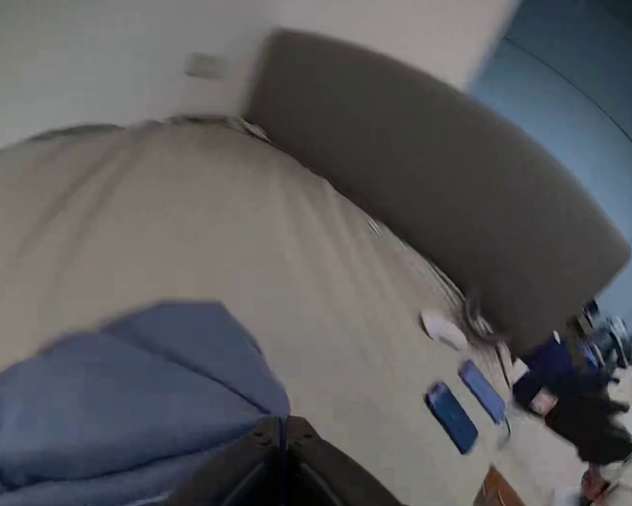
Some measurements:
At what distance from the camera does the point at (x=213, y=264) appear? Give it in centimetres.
46.9 centimetres.
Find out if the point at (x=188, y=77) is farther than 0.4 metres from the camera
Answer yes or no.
Yes.
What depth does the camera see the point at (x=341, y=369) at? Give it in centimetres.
40.9 centimetres.
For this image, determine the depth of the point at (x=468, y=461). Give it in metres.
0.358 metres.
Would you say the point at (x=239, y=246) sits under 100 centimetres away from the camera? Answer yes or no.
Yes.
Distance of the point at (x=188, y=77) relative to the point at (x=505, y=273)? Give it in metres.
1.293 metres.
